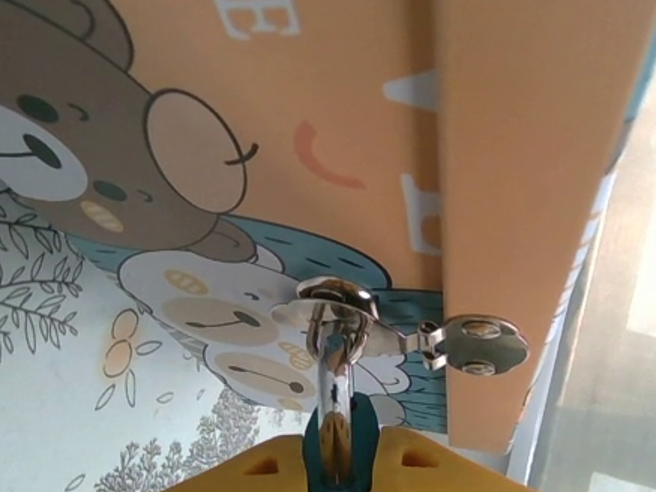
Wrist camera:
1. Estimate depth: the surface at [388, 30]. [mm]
46mm
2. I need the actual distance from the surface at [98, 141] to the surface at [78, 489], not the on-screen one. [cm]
9.8cm
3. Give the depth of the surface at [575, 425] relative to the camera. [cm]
73.3cm
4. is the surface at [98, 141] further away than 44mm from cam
yes
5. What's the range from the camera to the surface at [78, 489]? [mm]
134mm
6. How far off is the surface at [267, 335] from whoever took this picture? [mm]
112mm
